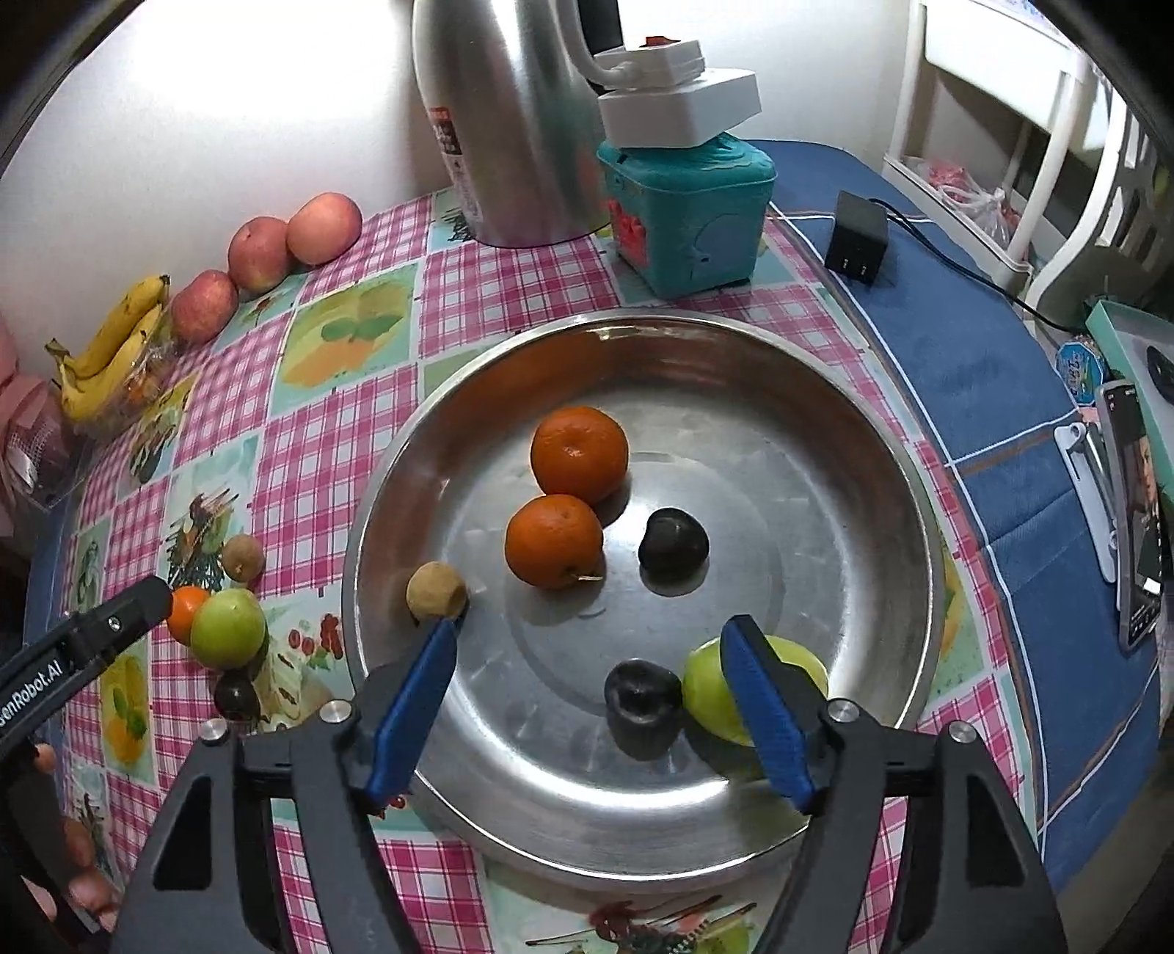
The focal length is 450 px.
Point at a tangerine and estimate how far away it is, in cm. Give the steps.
Location: (577, 448)
Edges: (532, 441), (627, 464)
Size in pixels = √((627 - 532)² + (464 - 441)²) = 98 px
True size ≈ 3.9 cm
Distance from the camera = focal length × true size / size in pixels = 450 × 3.9 / 98 = 17.9 cm
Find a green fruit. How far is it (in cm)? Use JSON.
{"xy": [230, 621], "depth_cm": 16.3}
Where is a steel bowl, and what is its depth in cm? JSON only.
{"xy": [813, 508], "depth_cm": 17.9}
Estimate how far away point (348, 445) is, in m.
0.229
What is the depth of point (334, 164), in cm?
29.0
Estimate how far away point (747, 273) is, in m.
0.236
